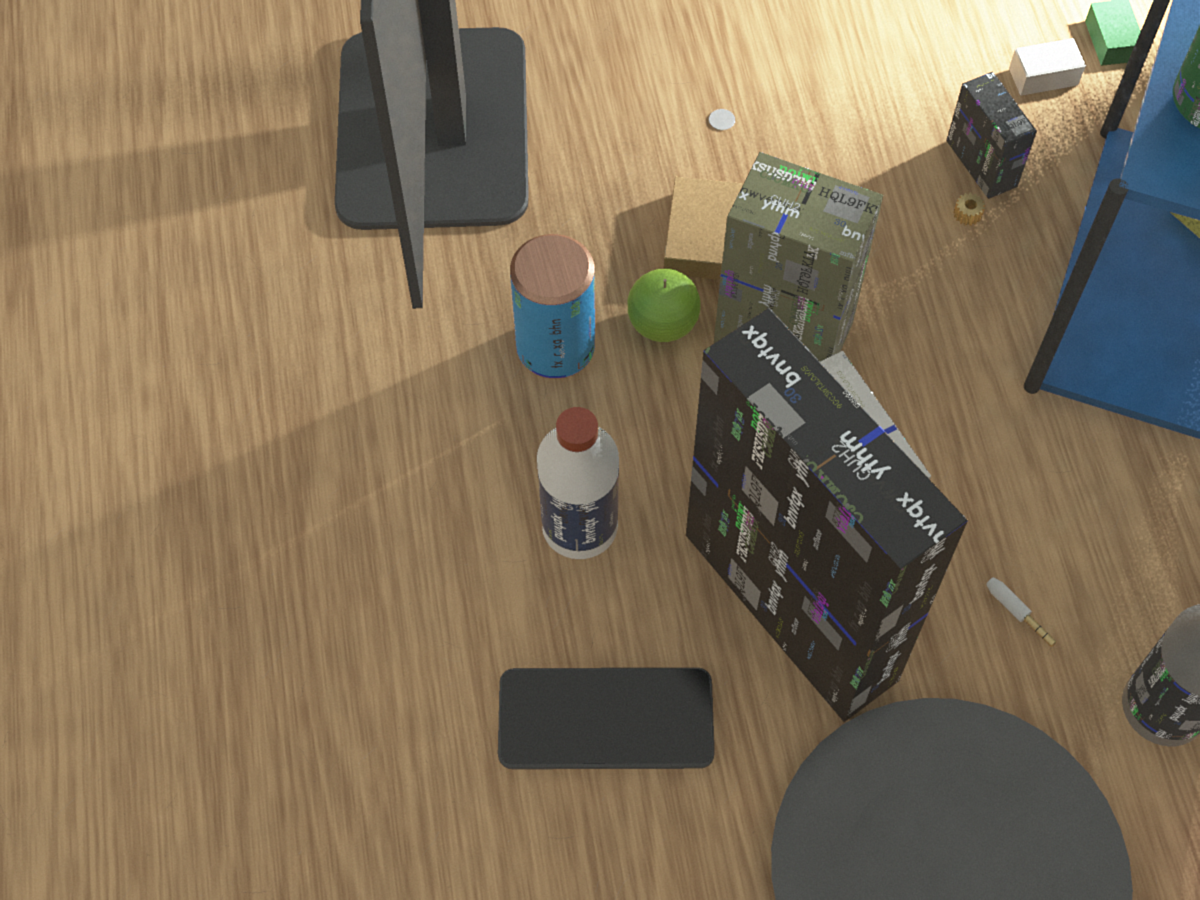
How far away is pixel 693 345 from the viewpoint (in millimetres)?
1456

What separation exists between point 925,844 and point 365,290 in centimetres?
64.9

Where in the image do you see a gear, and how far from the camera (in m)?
[969, 209], 1.503 m

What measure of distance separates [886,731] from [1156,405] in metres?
0.369

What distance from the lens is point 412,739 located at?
1.296 metres

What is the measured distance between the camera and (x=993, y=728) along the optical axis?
4.217ft

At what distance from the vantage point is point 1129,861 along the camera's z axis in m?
1.237

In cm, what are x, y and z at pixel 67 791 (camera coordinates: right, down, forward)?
(-39.3, 25.2, 127.8)

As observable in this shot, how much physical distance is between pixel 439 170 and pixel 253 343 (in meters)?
0.229

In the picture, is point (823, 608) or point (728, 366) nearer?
point (728, 366)

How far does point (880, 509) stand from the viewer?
3.502 ft

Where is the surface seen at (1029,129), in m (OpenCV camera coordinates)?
(0.363, -0.271, 1.461)

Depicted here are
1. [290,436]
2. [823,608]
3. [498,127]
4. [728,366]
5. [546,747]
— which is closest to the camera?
[728,366]

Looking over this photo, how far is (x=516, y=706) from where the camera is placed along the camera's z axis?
130.0 centimetres

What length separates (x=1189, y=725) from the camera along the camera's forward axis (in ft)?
4.099

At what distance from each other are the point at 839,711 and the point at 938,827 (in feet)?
0.360

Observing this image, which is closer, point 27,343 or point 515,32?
point 27,343

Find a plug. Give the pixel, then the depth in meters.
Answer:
(1018, 608), 1.332 meters

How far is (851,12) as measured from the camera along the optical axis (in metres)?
1.627
